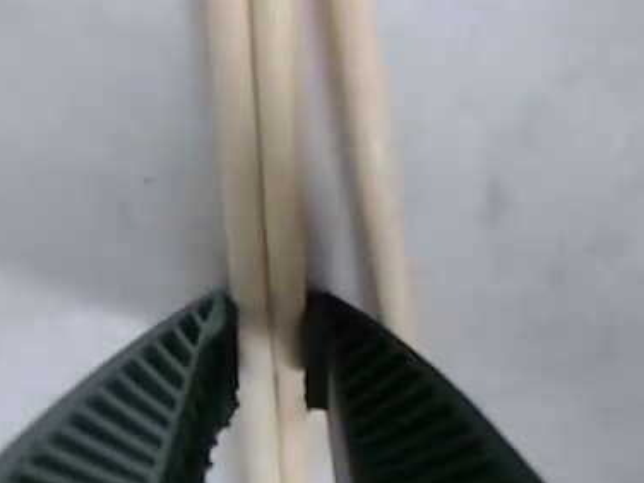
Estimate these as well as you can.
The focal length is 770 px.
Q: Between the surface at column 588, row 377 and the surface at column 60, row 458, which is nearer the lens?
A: the surface at column 60, row 458
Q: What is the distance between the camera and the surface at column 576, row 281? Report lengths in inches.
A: 4.8 inches
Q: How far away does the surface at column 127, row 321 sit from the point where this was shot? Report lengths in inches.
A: 4.9 inches
